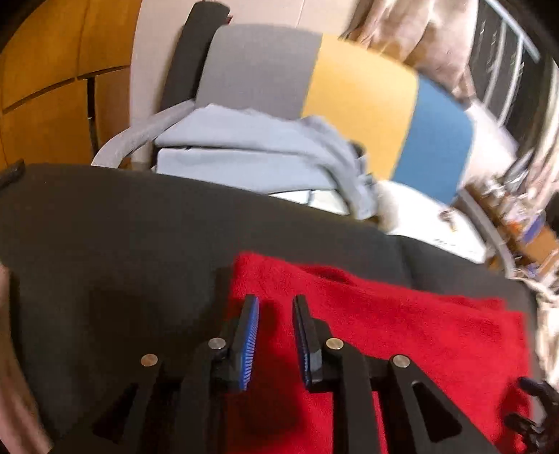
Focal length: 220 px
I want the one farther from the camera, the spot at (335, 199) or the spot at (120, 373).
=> spot at (335, 199)
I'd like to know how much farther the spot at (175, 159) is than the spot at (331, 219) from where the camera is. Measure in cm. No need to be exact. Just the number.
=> 14
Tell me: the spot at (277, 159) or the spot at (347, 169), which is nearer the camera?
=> spot at (277, 159)
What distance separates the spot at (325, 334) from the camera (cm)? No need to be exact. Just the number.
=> 8
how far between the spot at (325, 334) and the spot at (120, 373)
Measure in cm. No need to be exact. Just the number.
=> 14
